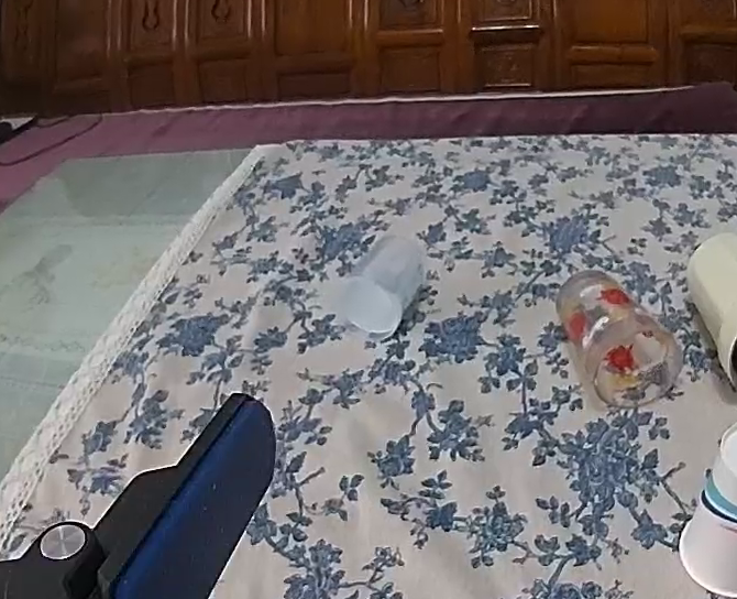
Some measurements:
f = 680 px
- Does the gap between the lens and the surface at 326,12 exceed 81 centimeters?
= yes
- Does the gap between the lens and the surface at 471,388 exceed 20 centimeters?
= yes
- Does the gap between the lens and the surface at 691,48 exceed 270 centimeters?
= no
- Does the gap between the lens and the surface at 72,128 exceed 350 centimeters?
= no
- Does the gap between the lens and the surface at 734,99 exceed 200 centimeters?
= no
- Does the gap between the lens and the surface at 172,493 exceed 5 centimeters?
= yes
